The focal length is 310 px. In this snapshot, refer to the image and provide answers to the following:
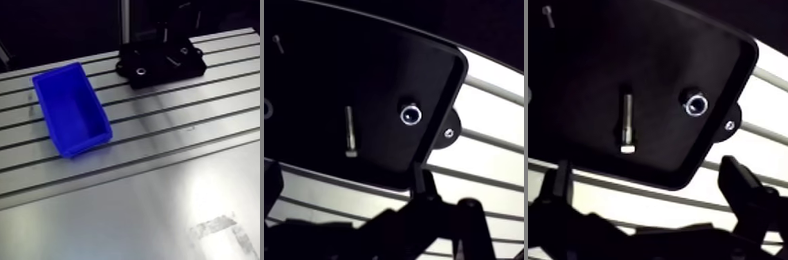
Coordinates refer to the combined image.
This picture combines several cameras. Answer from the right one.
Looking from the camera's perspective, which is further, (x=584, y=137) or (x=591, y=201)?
(x=591, y=201)

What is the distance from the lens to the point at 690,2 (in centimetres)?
20.1

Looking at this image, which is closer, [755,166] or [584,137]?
[584,137]

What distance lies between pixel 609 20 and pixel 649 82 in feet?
0.184

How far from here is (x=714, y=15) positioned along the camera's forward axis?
203 millimetres

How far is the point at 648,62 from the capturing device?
220 mm

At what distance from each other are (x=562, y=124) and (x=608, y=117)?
0.037 metres

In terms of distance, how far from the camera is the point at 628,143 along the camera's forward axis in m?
0.237

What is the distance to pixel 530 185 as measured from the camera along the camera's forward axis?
26.7 cm

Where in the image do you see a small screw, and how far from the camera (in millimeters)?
(548, 15), 183 millimeters

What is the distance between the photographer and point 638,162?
0.874 feet

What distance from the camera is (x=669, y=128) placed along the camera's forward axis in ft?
0.830

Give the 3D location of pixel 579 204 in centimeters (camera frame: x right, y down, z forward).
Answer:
(-7.6, 7.4, 28.8)

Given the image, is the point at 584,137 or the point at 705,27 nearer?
the point at 705,27

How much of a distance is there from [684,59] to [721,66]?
0.031 metres

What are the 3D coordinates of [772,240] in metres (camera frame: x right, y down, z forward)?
(0.171, 0.154, 0.396)

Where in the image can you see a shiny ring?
(696, 105)

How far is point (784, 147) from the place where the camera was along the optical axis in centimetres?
30.1

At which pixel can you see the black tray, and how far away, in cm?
(576, 64), 20.9 cm

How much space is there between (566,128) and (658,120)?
74 mm
